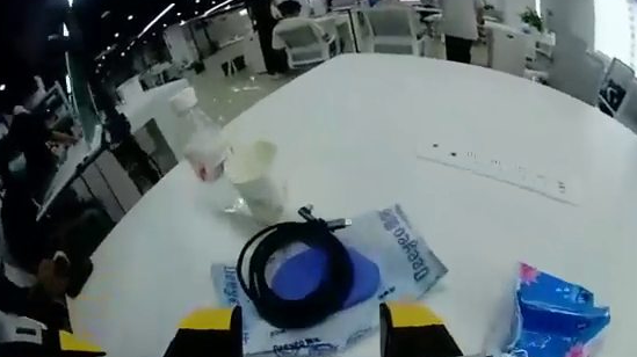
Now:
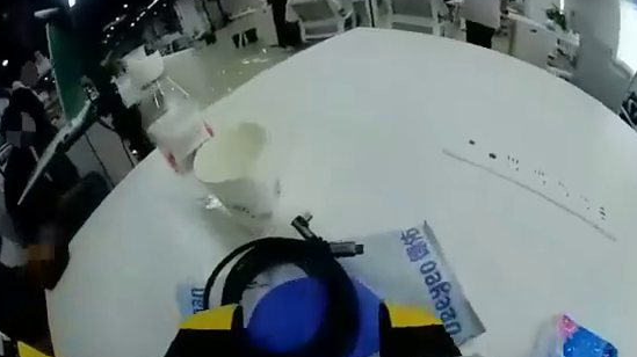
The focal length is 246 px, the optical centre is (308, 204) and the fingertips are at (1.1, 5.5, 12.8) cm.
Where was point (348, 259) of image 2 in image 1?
[340, 231]
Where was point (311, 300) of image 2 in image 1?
[315, 265]
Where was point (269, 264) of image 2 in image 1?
[282, 244]
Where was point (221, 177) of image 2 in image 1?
[245, 179]
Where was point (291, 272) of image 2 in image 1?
[299, 247]
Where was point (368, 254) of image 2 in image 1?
[354, 227]
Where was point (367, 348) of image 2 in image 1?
[362, 294]
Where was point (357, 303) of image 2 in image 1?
[351, 262]
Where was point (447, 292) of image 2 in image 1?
[415, 247]
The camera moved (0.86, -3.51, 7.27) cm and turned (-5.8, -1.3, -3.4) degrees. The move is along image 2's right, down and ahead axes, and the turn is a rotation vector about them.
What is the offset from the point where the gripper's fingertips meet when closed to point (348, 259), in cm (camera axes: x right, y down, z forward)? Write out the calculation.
In image 1: (340, 231)
Lens distortion: small
Without the rotation = (340, 231) rotated by (5.8, 1.3, 3.4) degrees = (345, 208)
Parallax in y = 208 - 259 = -51 px
Pixels from centre = 208 - 204 = 4 px
Depth = (focal length * move down - pixels from centre * move ahead) / parallax = (246 * (-3.51) - 4 * 7.27) / (-51) = (-863.46 - 29.08) / (-51) = -892.54 / (-51) = 17.5 cm
Right of the camera: about 2.9 cm
Down from the camera: about 4.1 cm
From the fingertips = (right, down, depth) - fingertips = (2.9, 4.1, 17.5) - (1.1, 5.5, 12.8) = (1.8, -1.4, 4.7) cm
Is that point where the fingertips would close? no
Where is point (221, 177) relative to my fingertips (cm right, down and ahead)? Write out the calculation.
In image 1: (245, 179)
Lens distortion: too large to triangulate
Depth: about 16.9 cm
Right of the camera: about -6.4 cm
Down from the camera: about -1.9 cm
From the fingertips = (right, down, depth) - fingertips = (-6.4, -1.9, 16.9) - (1.1, 5.5, 12.8) = (-7.5, -7.4, 4.1) cm
Is that point where the fingertips would close? no
